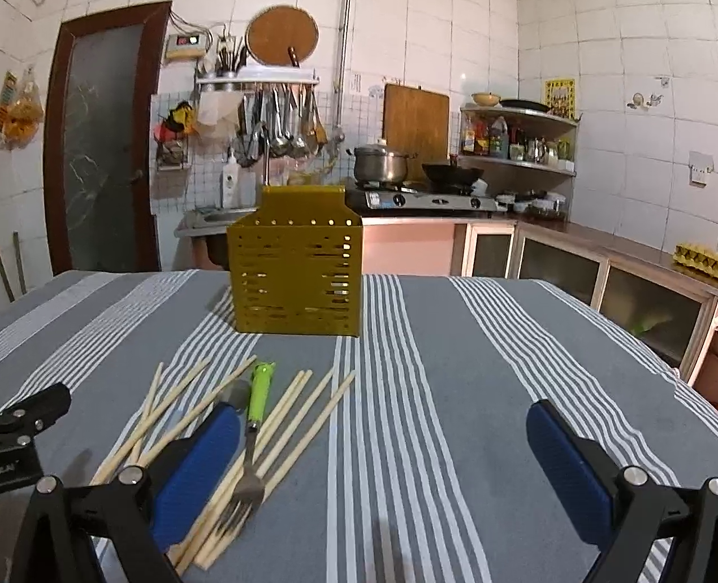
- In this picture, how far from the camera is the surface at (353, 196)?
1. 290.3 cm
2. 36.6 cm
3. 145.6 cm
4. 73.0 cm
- 3
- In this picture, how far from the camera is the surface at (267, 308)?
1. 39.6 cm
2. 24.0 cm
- 1
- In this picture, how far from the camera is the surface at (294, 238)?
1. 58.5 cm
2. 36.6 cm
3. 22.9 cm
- 2
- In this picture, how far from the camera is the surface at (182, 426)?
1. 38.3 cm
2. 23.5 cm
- 2
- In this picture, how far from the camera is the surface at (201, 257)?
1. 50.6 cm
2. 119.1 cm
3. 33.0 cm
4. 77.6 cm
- 2
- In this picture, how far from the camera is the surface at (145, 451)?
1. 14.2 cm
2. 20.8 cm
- 2
